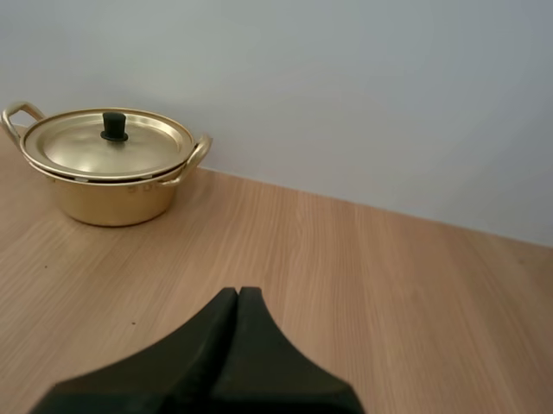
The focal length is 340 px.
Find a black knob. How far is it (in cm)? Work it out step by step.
Position in the image: (114, 120)
Opposite edges: (114, 112), (114, 141)
Size in pixels = 141 − 112 = 29 px
True size ≈ 3.0 cm
Distance = focal length × true size ÷ size in pixels = 340 × 3.0 ÷ 29 = 35.2 cm
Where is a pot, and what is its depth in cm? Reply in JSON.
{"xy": [114, 164], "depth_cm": 31.8}
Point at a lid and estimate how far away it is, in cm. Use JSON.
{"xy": [110, 144], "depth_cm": 34.5}
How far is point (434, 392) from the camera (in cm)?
26.6
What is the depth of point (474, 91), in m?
0.40
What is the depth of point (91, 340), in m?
0.25
